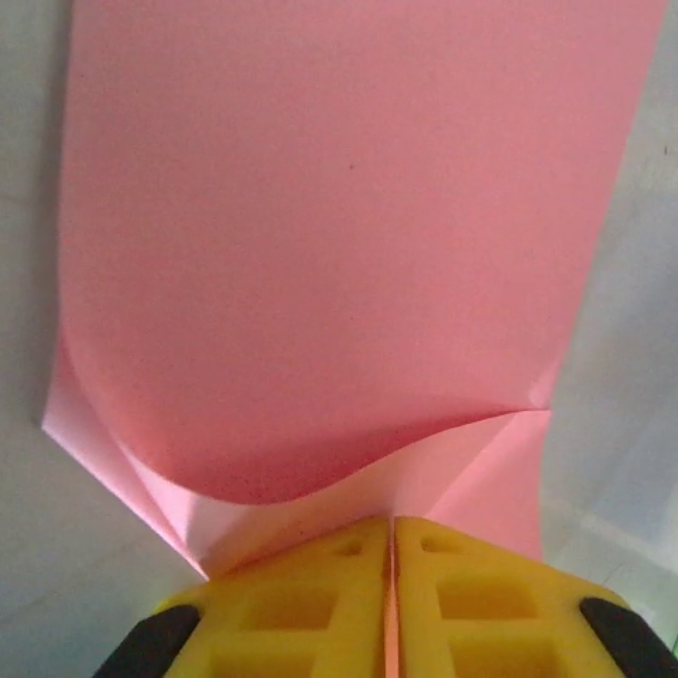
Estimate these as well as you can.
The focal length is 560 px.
gripper-frame vertical shift to the paper at [349, 254]: 5.0cm up.
side shift to align with the paper at [349, 254]: 0.5cm to the left.
